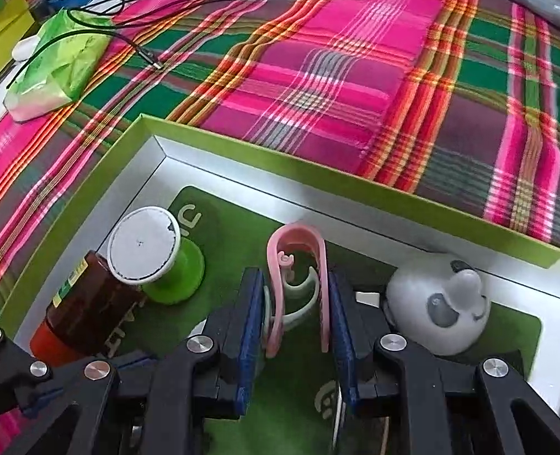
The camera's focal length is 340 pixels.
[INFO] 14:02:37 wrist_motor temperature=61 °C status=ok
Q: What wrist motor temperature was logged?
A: 61 °C
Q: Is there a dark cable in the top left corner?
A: Yes, a thin dark cable runs there.
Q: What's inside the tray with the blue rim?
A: The rim is green; it holds assorted small objects.
Q: Quick one: depth of the grey-white round toy located at column 443, row 309, in cm?
A: 10.0
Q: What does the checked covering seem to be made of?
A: It seems to be made of woven fabric.
Q: For point column 373, row 153 and the green packet located at column 57, row 67, whose distance to the camera is larger?
A: green packet located at column 57, row 67
